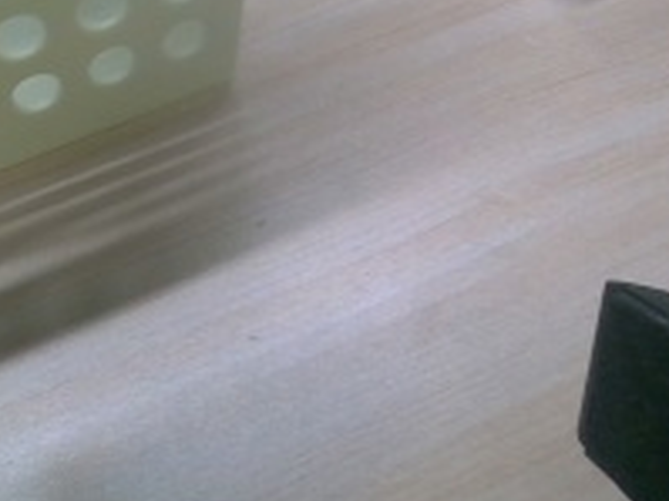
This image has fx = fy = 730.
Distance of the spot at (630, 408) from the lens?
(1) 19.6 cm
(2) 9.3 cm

(2)

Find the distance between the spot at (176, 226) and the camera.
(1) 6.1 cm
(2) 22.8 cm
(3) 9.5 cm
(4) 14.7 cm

(4)

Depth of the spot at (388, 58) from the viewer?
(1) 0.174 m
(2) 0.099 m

(1)

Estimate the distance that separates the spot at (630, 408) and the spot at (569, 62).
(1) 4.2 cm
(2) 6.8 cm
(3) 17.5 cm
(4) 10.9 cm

(4)

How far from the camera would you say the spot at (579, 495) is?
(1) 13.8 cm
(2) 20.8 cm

(1)

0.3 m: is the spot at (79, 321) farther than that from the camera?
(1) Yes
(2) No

(2)

